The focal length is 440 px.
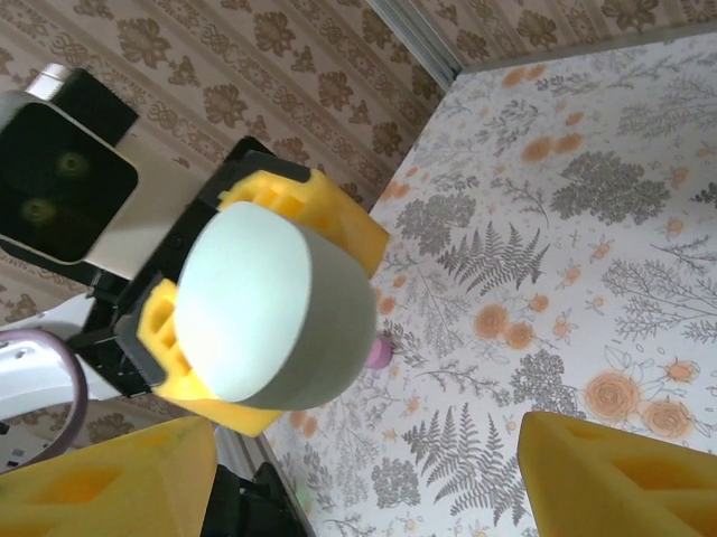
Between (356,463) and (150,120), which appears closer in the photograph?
(356,463)

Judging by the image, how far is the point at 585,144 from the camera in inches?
19.95

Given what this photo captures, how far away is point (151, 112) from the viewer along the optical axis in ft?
2.130

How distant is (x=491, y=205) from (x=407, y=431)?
0.302m

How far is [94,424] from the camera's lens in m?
0.720

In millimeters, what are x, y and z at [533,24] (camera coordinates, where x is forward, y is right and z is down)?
(645, 256, -364)

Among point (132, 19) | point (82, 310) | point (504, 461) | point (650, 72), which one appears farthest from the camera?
point (132, 19)

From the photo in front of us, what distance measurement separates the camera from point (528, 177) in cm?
54.7

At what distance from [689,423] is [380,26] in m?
0.748

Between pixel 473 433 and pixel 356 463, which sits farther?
pixel 356 463

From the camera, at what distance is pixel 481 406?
1.444ft

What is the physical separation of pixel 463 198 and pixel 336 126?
30.1 cm

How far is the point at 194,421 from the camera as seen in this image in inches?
3.42

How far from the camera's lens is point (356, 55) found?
2.543ft

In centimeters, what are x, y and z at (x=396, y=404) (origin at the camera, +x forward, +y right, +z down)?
(52.2, 4.1, 16.3)

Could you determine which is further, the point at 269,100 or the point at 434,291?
the point at 269,100

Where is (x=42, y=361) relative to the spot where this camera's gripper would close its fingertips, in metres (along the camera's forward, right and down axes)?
(0.179, -0.203, 0.024)

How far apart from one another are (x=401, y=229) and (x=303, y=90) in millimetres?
300

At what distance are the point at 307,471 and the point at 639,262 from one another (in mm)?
461

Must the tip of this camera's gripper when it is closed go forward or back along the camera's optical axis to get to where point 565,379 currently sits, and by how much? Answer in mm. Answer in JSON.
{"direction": "forward", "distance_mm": 299}

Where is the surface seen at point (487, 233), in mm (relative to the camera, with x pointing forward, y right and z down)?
(551, 159, -44)

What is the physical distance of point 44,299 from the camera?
646mm

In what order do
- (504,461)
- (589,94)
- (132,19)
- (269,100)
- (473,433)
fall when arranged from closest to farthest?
(504,461) < (473,433) < (589,94) < (132,19) < (269,100)

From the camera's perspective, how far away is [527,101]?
62.1 centimetres

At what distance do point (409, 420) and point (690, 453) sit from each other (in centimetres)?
45.0

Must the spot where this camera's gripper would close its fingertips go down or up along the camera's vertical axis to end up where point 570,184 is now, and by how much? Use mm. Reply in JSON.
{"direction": "up", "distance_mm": 131}

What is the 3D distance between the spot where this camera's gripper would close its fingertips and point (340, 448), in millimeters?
499
